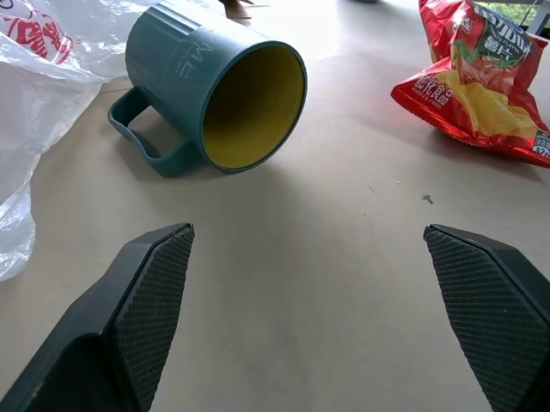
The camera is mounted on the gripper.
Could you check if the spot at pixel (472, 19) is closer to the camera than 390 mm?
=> yes
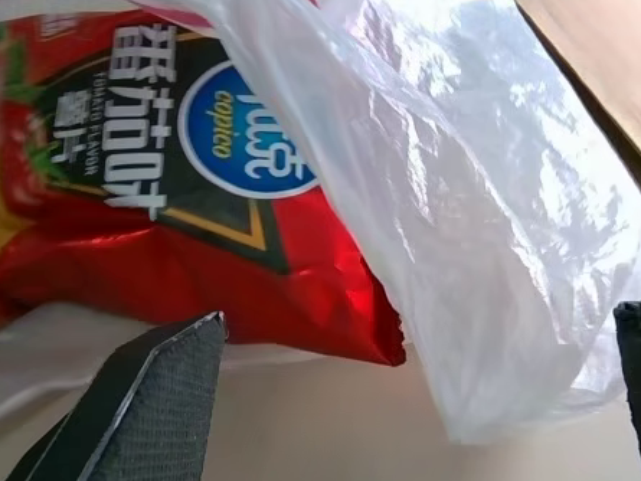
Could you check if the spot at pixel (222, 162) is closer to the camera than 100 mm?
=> no
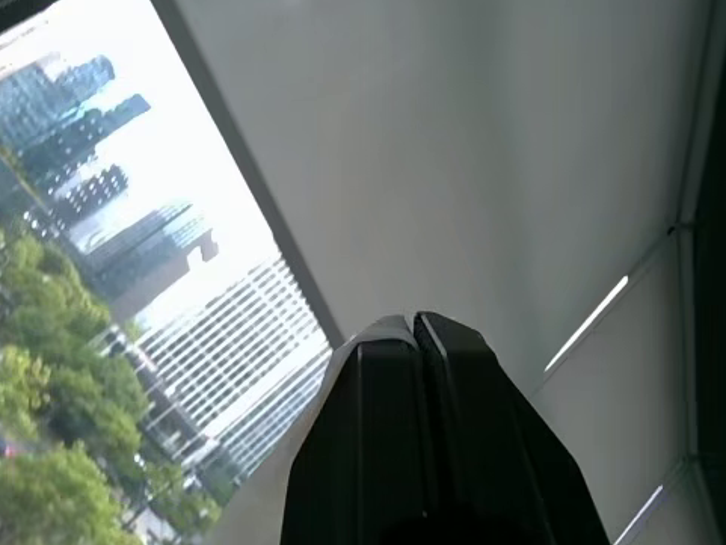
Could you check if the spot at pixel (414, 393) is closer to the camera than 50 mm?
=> no
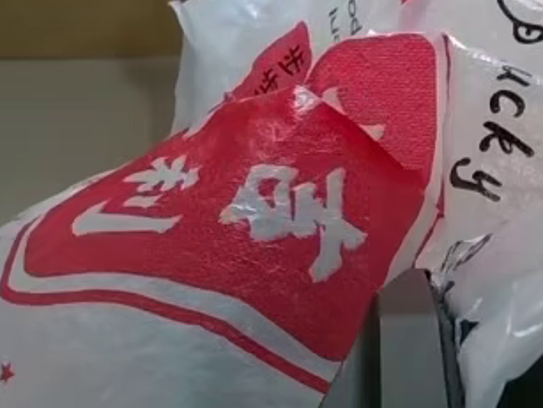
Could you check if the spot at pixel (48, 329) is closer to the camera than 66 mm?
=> no
